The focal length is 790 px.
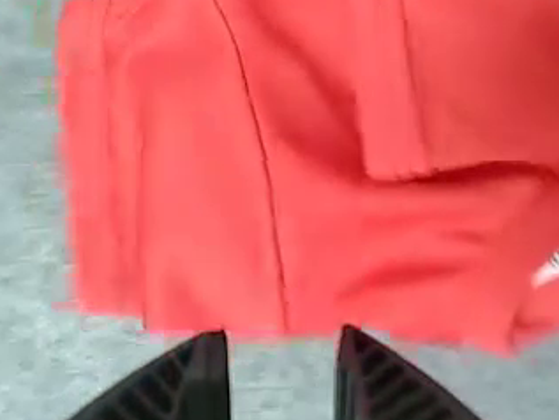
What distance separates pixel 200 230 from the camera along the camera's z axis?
255mm

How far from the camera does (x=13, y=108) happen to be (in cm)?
27.7

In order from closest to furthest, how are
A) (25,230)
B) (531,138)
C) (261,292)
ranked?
(531,138)
(261,292)
(25,230)

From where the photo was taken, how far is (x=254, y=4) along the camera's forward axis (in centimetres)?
24.3

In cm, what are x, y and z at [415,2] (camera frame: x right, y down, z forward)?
(3.9, -5.9, 22.8)

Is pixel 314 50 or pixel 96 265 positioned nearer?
pixel 314 50

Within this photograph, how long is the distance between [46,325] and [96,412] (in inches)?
7.24

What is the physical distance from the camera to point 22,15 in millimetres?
273

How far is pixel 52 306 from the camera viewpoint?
281 millimetres

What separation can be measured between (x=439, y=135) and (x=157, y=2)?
0.329 ft

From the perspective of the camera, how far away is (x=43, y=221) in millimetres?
279

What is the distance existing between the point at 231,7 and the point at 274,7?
1.3cm

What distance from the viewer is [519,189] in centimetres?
23.9

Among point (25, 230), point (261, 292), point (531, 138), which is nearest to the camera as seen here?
point (531, 138)

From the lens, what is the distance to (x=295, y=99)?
9.42 inches

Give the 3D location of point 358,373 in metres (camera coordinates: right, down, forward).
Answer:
(0.012, 0.025, 0.120)

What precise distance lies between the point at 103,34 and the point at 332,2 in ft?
0.26

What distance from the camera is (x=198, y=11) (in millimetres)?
246

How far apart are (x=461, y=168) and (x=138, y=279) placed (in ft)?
0.37

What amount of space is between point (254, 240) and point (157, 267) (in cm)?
3.4

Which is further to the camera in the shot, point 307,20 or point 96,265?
point 96,265

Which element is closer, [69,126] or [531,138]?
[531,138]

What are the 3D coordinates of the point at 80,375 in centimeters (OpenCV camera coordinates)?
(-7.1, 5.9, 28.2)
